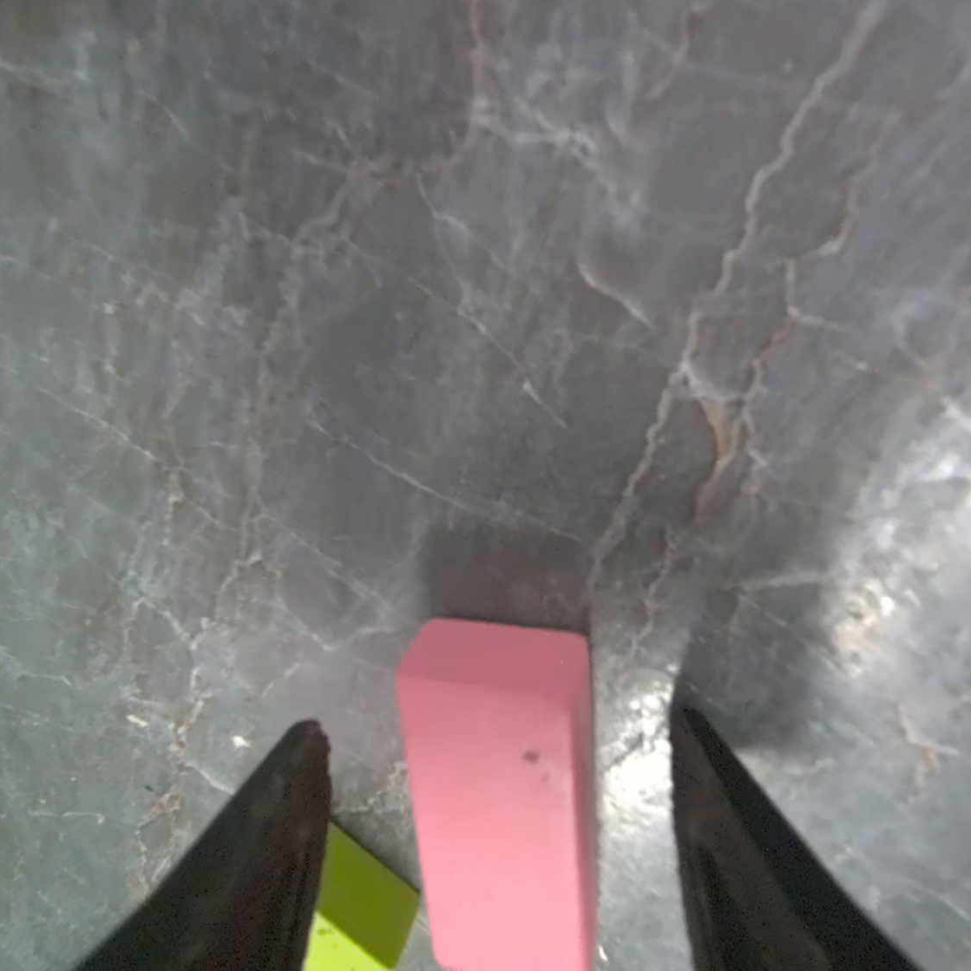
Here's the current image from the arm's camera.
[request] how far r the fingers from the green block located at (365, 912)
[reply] Distance is 54 millimetres.
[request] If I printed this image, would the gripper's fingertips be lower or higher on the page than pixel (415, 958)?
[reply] The gripper's fingertips are higher in the image.
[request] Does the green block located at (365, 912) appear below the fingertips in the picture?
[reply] Yes.
